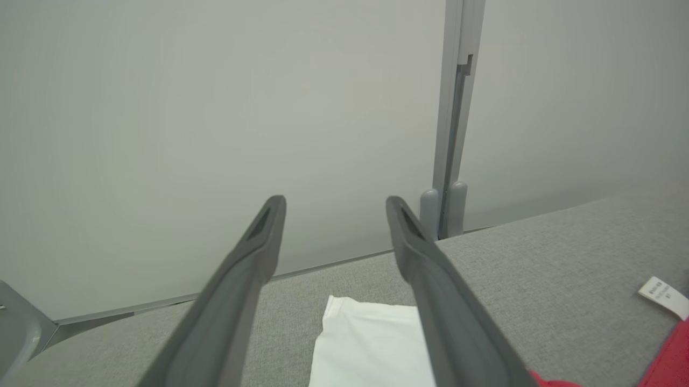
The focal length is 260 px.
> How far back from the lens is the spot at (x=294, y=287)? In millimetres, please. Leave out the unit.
283
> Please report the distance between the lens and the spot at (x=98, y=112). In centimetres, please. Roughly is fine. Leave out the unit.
39
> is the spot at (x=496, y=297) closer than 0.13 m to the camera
No.
